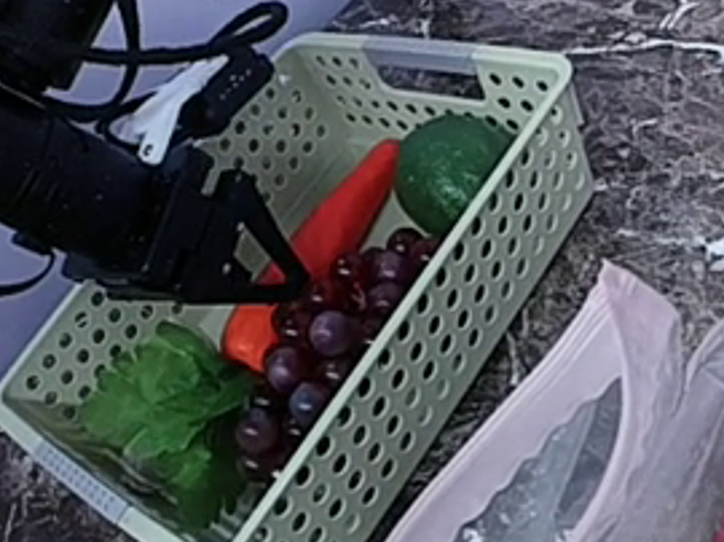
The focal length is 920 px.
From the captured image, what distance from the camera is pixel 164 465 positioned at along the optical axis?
16.53 inches

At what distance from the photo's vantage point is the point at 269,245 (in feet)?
1.469

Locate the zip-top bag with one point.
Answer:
(575,470)

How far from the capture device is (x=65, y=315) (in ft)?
1.619

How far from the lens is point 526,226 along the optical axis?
43.8 centimetres

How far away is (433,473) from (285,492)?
0.092m

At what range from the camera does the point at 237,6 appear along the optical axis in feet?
2.385

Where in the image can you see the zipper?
[443,511]

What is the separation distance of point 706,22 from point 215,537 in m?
0.420

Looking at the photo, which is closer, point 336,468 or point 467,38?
point 336,468

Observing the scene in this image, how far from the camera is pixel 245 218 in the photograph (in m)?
0.435

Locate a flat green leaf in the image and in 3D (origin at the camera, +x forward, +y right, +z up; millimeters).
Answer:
(159, 409), at (431, -97, -66)

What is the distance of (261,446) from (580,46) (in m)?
0.335

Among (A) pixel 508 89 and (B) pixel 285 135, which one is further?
(B) pixel 285 135

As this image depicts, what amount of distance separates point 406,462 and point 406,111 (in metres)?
0.226

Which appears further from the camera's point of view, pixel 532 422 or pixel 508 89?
pixel 508 89

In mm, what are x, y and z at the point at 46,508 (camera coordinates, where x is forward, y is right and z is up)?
(514, -189, -139)

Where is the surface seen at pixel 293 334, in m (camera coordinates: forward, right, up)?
(0.422, -0.031, -0.029)

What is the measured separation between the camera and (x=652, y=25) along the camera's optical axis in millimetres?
557

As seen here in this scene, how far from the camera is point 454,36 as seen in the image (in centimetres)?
64.2
